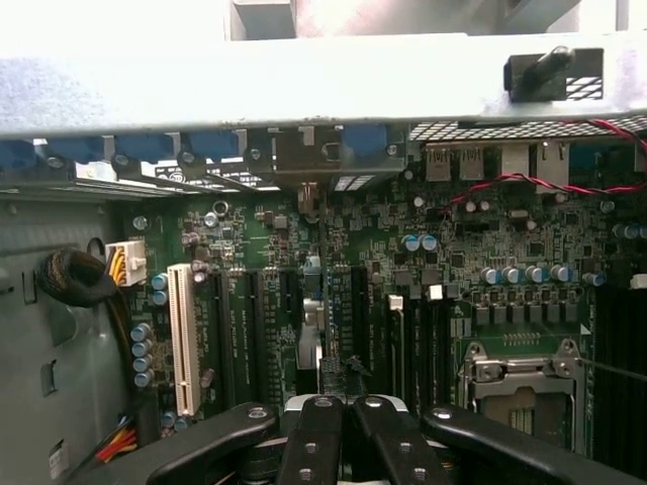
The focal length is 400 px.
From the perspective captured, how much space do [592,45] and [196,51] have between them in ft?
0.26

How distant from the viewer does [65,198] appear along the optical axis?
177 mm

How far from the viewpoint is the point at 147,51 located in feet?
0.25

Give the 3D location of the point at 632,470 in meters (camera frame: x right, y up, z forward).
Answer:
(0.187, -0.135, 0.239)

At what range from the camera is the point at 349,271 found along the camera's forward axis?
23.1cm

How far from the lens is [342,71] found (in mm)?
78

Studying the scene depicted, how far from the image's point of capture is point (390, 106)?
0.08 m

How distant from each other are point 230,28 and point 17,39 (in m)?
0.13

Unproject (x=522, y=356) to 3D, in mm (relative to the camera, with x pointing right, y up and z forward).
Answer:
(119, -65, 235)

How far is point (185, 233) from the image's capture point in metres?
0.23

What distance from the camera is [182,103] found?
79 mm

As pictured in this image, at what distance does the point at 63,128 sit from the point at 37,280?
0.397 feet

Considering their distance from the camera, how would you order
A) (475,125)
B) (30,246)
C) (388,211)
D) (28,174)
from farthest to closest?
(388,211) > (30,246) > (28,174) > (475,125)

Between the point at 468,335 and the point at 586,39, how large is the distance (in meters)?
0.18

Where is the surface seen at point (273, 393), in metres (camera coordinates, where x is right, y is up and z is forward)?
(-0.030, -0.088, 0.238)

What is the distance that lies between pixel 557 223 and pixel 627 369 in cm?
9.7

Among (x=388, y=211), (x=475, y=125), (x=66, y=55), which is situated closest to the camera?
(x=66, y=55)

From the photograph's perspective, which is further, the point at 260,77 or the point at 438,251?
the point at 438,251

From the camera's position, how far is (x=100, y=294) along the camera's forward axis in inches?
7.22

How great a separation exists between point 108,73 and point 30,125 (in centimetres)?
2.0

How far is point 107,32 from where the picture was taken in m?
0.24

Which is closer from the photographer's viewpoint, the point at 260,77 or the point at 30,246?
the point at 260,77

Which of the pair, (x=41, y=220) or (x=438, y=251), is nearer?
(x=41, y=220)
